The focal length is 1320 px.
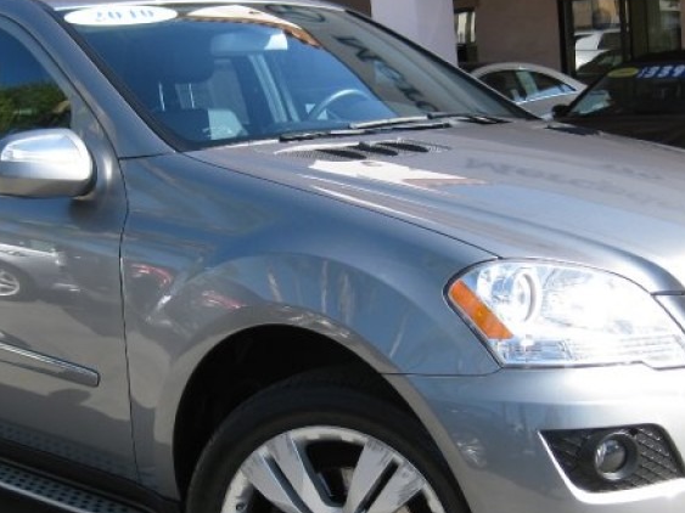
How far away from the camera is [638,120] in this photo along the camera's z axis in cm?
1055

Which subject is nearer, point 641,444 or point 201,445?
point 641,444

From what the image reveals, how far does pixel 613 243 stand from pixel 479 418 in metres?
0.53

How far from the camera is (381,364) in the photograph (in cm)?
295

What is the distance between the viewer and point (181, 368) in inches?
132

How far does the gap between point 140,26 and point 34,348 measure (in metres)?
1.06

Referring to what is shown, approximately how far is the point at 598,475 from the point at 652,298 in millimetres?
410

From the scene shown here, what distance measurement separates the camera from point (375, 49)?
462cm

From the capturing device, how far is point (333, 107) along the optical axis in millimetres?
4131

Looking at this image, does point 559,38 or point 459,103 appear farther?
point 559,38

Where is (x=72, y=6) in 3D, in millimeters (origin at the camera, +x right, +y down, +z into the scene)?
(-835, -773, 4082)

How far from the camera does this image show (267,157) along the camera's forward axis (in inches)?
139

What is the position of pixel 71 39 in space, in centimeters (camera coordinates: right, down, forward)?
(-80, -64, 387)

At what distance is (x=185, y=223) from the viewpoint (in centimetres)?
339

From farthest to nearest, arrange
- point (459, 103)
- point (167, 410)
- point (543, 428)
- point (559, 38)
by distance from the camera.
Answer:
point (559, 38) → point (459, 103) → point (167, 410) → point (543, 428)

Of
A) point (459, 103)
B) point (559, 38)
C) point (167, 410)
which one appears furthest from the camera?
point (559, 38)

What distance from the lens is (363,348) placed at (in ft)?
9.77

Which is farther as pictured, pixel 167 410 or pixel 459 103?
pixel 459 103

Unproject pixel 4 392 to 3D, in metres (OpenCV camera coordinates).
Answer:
(-1.02, 0.41, 3.92)

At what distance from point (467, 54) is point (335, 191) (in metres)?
21.1

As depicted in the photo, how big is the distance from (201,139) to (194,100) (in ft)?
0.72

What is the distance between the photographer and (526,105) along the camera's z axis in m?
15.0

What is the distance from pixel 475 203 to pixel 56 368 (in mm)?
1317
